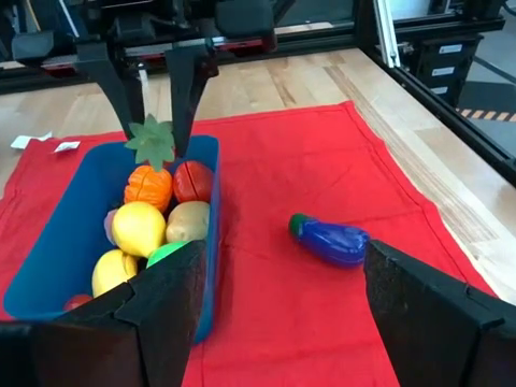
Prompt: If something struck the yellow plastic toy lemon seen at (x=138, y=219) on its left as seen in the photo, would the yellow plastic toy lemon move toward the middle or the edge of the frame?
Response: the middle

Prompt: Quick one, camera's view: which side of the yellow plastic toy lemon is farther from the gripper, right or left?
Response: left

